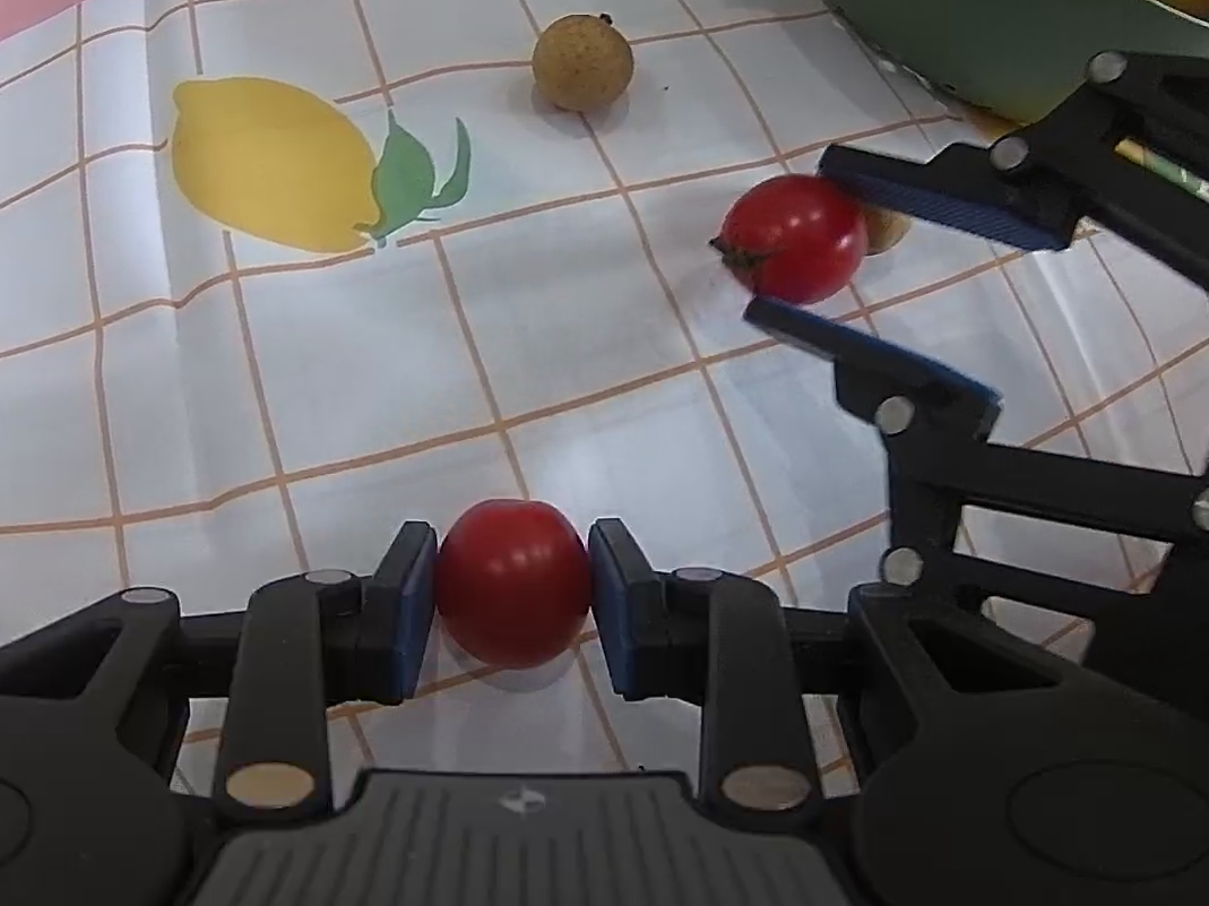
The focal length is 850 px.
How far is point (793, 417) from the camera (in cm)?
18.7
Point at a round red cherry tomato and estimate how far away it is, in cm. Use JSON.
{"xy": [510, 581], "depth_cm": 13.5}
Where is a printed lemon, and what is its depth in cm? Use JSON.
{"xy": [268, 174], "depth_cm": 20.0}
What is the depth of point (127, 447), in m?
0.166
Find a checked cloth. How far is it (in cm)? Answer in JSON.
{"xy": [8, 377], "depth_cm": 17.0}
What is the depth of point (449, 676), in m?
0.156
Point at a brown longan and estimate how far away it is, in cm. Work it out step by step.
Position in the image: (580, 63)
Endpoints: (530, 65), (633, 65)
Size in the image = 633 - 530 = 103 px
Actual size: about 2.7 cm
Distance = focal length * actual size / size in the image = 850 * 2.7 / 103 = 22.3 cm
